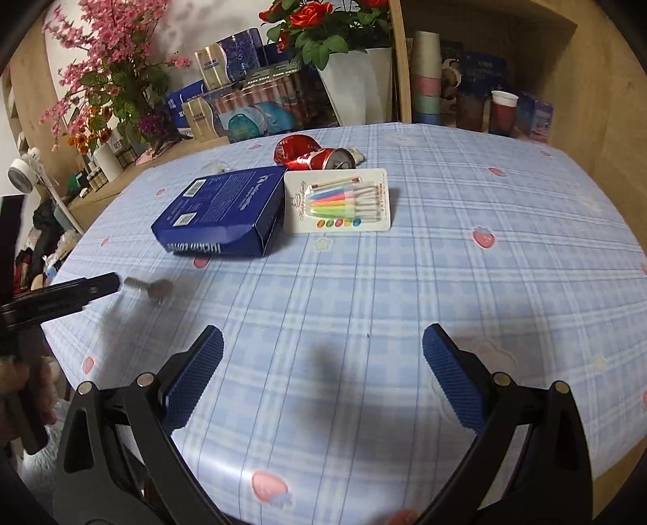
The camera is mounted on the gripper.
Which has the larger depth value, the table at <465, 283> or the point at <255, 116>? Reply in plain English.
Answer:
The point at <255, 116>.
Looking at this photo, would you say the point at <258, 421> is nearer to the camera than the point at <267, 376>?
Answer:
yes
I want to know how far the point at <225, 374> is from the camera. Answer in metres. Reply in plain English.
Answer:
Somewhere near 0.163 m.
Estimate the distance from the camera to the point at <348, 255>. Answer in metres. Reply in plain English.
Answer:
About 0.223 m.
What depth would a depth sensor at the camera report for the point at <214, 162> in metres? Reply in plain English.
Answer:
It's 0.385 m away.
Camera-to-point at <371, 434> range in metres? Reply in plain English.
Answer:
About 0.122 m from the camera.
